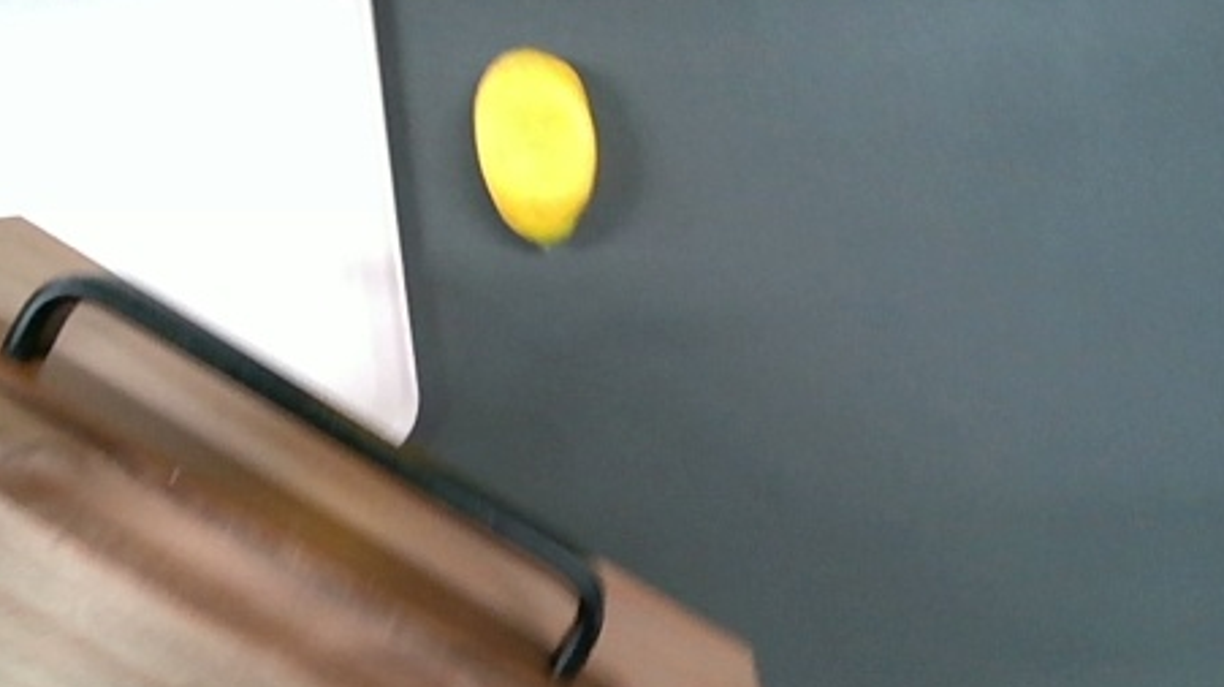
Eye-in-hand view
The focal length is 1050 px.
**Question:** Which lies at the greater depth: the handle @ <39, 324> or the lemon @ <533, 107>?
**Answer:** the lemon

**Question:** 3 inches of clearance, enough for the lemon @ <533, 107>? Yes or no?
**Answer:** yes

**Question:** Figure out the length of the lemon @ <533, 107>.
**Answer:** 3.4 inches

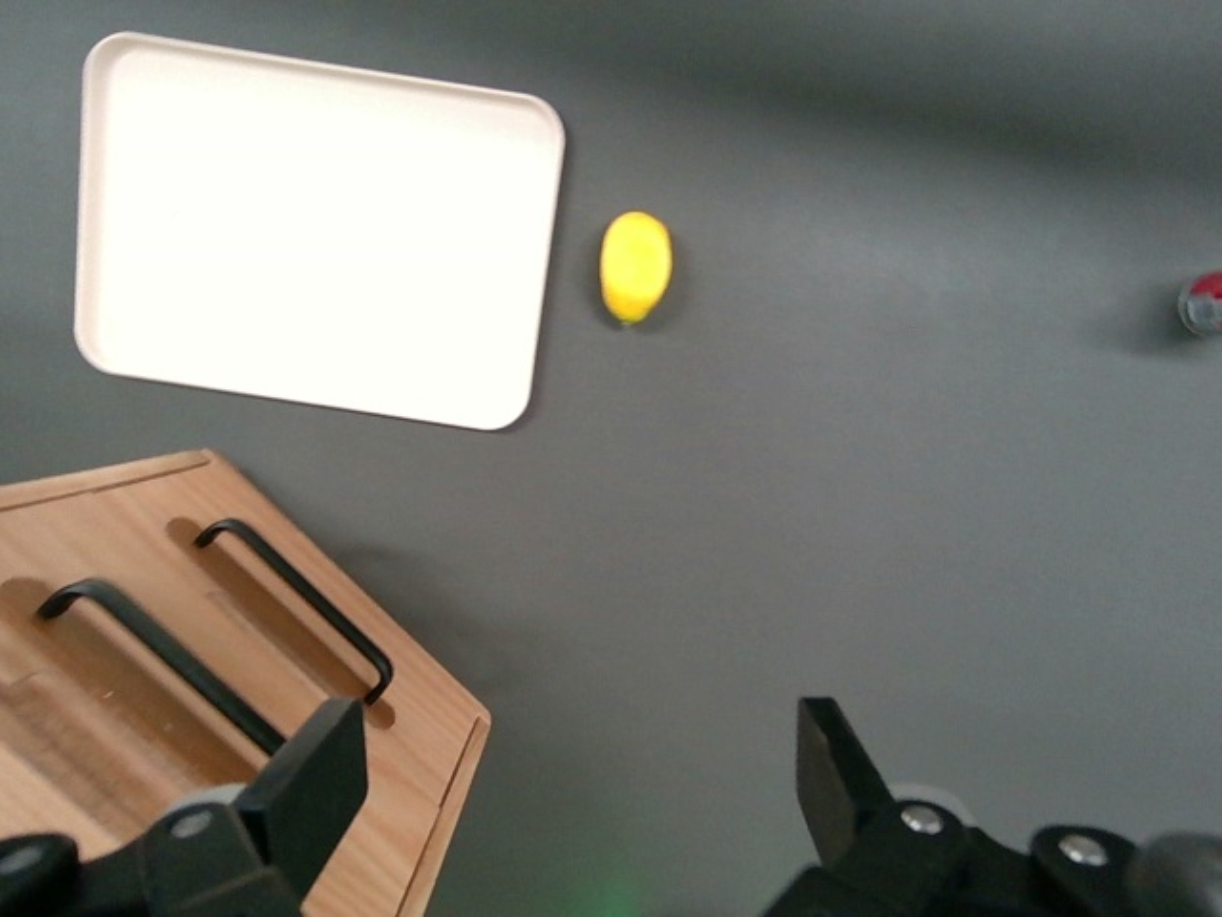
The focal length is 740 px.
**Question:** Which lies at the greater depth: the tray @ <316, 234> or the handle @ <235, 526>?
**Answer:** the tray

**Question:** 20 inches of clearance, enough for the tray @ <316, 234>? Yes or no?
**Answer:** yes

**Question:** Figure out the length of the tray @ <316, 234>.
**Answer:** 15.2 inches

